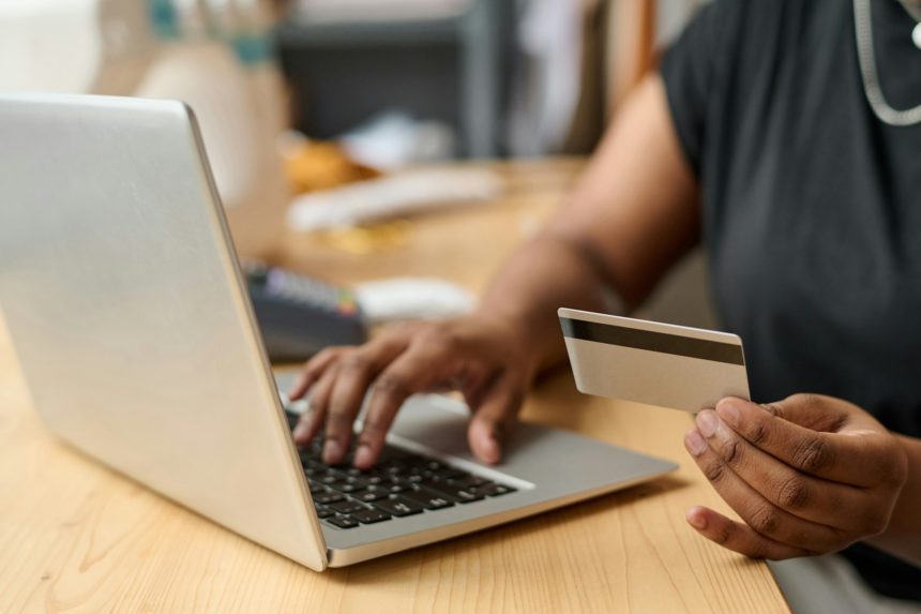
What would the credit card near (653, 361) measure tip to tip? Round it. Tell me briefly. 8 centimetres, roughly.
